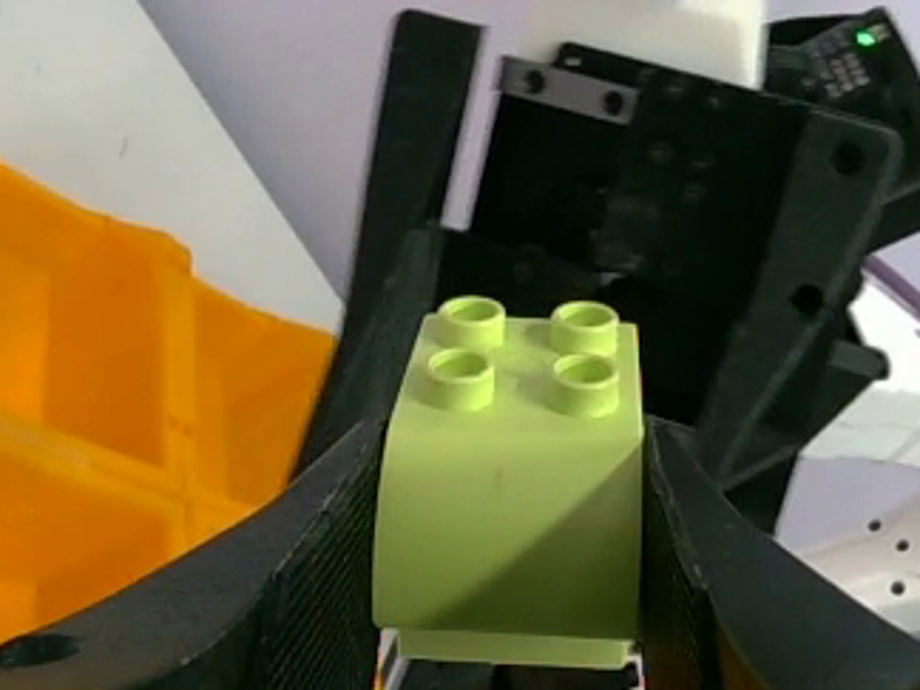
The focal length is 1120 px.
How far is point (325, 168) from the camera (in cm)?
81.8
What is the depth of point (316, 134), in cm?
81.0
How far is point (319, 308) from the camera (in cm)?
79.3
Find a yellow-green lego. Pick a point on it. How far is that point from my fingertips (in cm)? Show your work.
Where the fingertips would meet: at (511, 440), depth ≈ 14.9 cm
Yellow-green lego: at (512, 455), depth ≈ 12.9 cm
Forward = object depth - fingertip depth = 12.9 - 14.9 = -2.0 cm
Right of the fingertips ≈ 0.1 cm
Down from the fingertips ≈ -0.1 cm
Straight-line distance = √(forward² + right² + down²) = √((-2.0)² + 0.1² + (-0.1)²) = 2.0 cm
